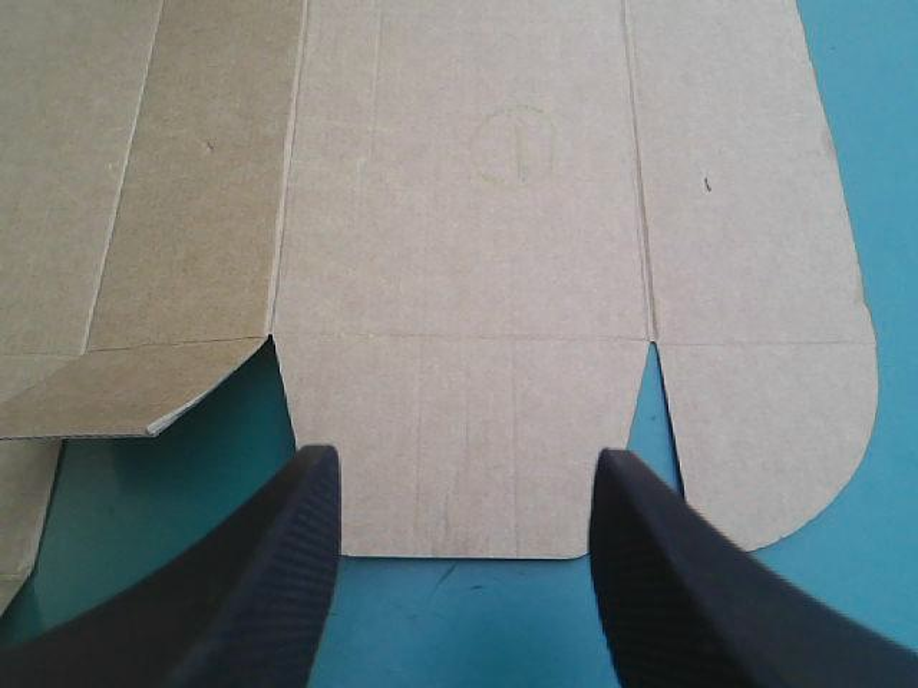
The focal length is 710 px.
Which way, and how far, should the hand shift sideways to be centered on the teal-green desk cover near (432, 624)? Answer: Left by 0.012 metres.
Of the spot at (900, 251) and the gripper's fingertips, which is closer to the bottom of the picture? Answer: The gripper's fingertips.
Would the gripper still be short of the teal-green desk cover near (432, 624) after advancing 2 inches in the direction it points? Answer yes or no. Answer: Yes.
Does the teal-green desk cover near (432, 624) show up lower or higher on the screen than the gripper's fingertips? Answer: Lower.
